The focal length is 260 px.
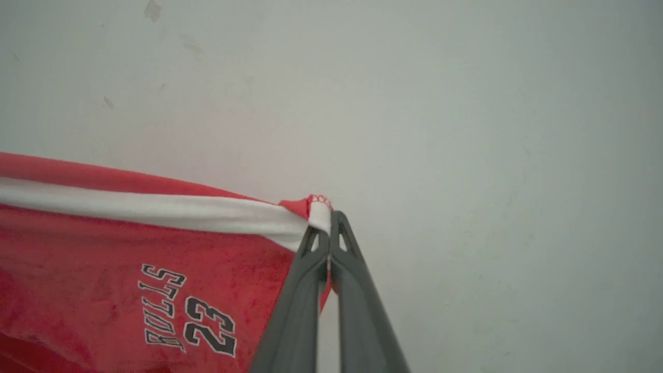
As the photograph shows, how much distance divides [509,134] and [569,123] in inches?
1.93

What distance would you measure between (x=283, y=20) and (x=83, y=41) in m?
0.213

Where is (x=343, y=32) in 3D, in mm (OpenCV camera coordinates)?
(12, -130, 218)

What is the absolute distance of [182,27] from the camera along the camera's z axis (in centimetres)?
23.6

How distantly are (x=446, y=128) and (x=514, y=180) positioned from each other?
75mm

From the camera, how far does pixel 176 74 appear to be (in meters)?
0.241

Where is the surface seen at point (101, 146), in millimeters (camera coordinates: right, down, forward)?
(-240, -40, 263)

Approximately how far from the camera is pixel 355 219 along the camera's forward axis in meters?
0.243

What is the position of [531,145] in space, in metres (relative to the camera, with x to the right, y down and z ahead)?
(0.169, -0.033, 0.209)

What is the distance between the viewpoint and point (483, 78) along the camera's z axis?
21.1 centimetres

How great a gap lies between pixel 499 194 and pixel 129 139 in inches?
14.14

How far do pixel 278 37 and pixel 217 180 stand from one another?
0.146m

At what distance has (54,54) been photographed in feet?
0.841

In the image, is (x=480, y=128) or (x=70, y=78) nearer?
(x=480, y=128)

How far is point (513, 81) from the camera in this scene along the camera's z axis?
0.211 m

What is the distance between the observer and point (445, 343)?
26.8 centimetres

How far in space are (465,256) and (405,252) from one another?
56 mm

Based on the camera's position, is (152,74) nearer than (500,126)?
No

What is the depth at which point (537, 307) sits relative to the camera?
0.798 ft

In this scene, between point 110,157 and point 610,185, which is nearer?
point 610,185

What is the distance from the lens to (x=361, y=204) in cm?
24.0
